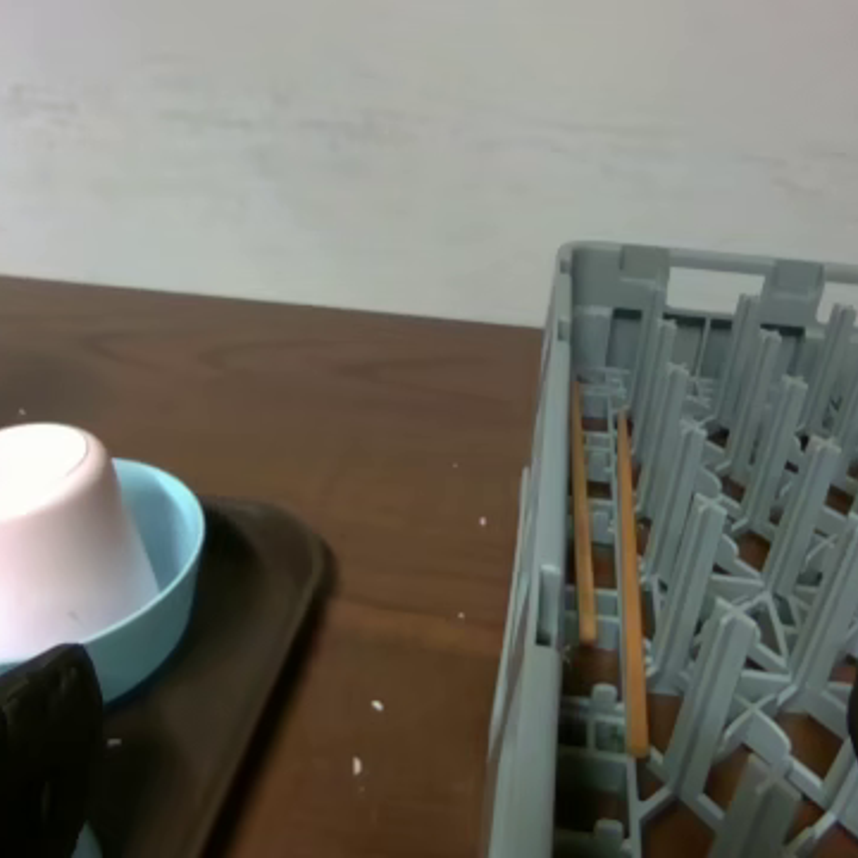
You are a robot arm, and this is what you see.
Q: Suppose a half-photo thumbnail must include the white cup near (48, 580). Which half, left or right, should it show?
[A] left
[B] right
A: A
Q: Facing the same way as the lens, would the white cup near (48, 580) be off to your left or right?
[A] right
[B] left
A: B
